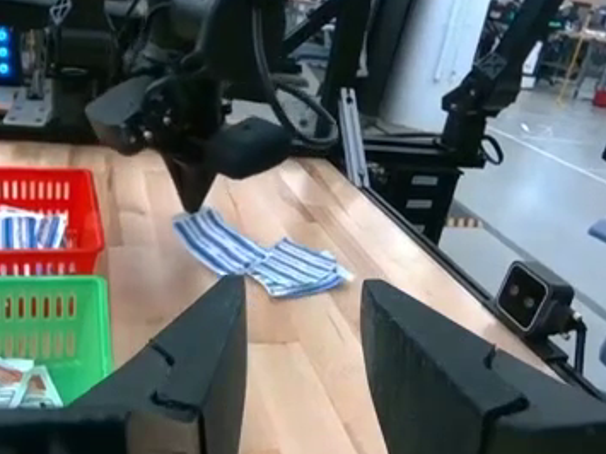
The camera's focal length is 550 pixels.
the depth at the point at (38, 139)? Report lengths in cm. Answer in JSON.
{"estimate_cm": 66}
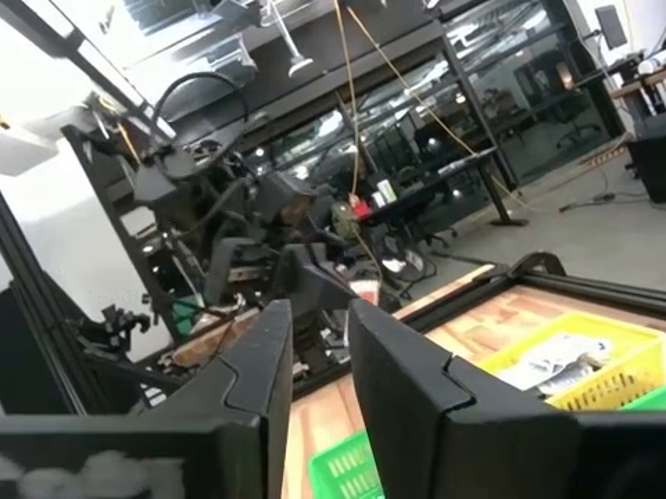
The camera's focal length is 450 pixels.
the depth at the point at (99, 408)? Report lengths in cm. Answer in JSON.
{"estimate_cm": 73}
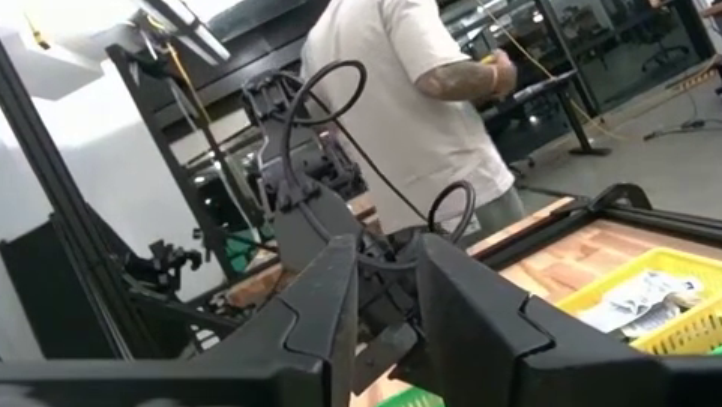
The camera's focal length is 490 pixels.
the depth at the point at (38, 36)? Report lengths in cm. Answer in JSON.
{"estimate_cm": 266}
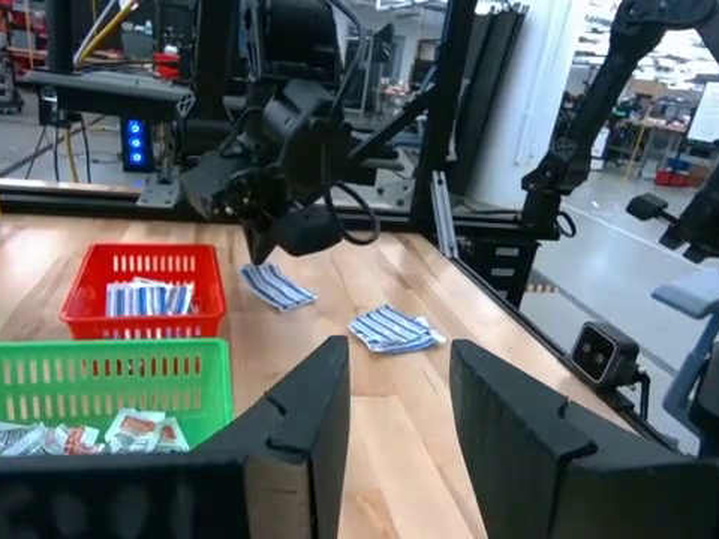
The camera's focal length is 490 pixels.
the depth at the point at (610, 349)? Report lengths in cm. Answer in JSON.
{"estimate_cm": 41}
